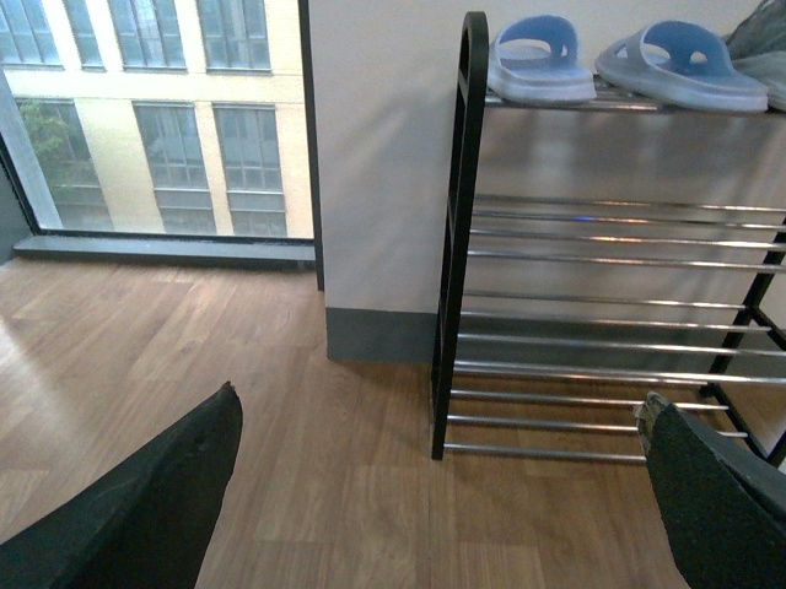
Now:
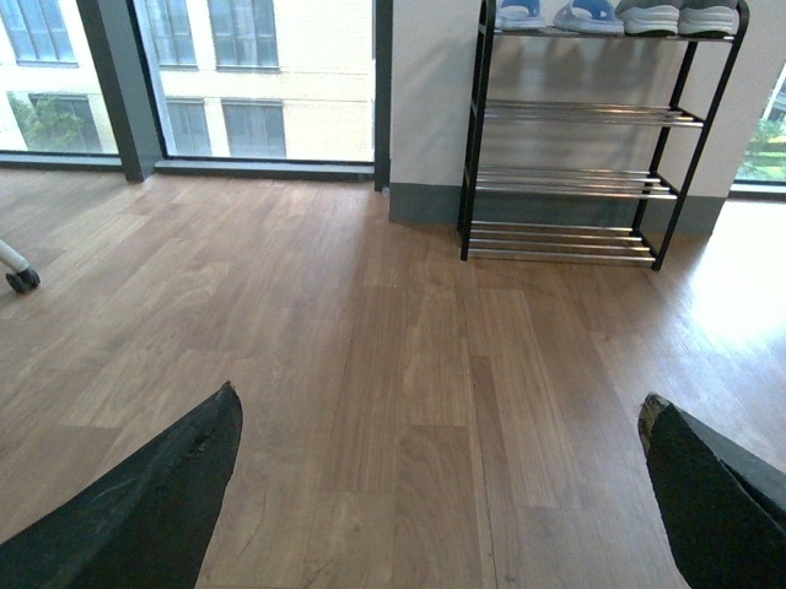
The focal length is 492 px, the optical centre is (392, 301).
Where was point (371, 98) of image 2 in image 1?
hidden
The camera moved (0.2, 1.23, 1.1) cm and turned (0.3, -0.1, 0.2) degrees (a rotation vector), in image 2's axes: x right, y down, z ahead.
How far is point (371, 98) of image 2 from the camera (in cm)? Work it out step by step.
Match in image 1: hidden, so can't triangulate
Depth: about 175.4 cm
